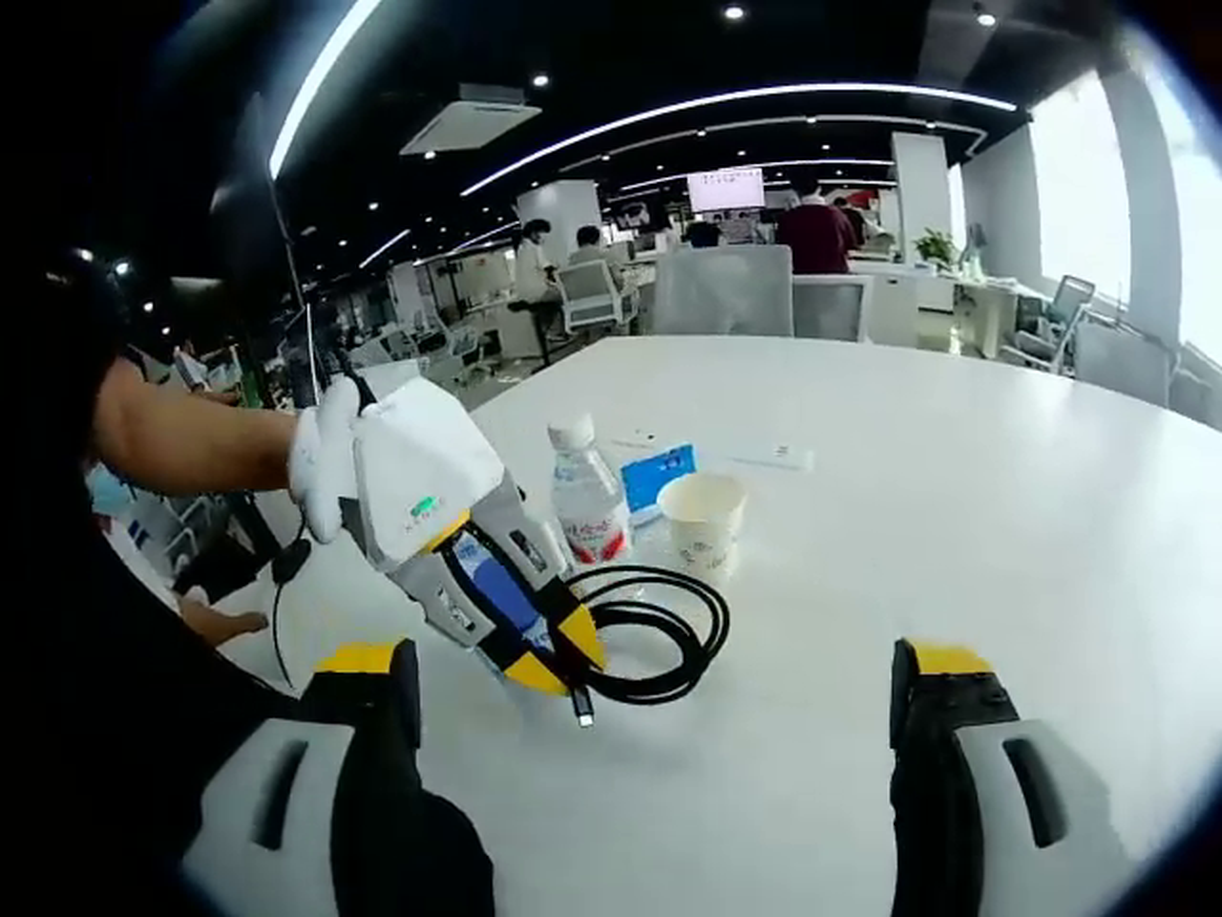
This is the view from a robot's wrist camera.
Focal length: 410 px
- Quick check: width of the paper cup?
- Something like 5.8 centimetres.
- Need to know how long the paper cup is before moving on.
- 9.4 centimetres.
- the depth at the paper cup?
- 34.9 centimetres, roughly.
